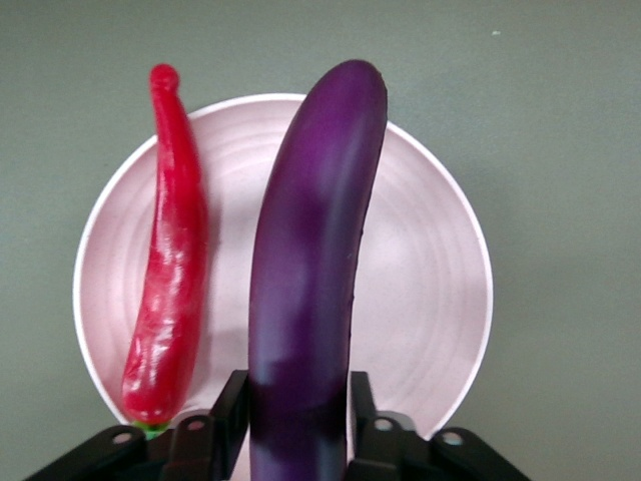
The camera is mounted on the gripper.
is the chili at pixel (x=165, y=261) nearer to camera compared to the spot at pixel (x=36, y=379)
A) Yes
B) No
A
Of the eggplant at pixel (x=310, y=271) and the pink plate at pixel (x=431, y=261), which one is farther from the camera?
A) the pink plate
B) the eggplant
A
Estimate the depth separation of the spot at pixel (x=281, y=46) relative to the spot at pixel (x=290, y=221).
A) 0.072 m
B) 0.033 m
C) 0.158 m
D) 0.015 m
A
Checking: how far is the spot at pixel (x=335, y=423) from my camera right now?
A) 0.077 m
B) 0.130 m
B
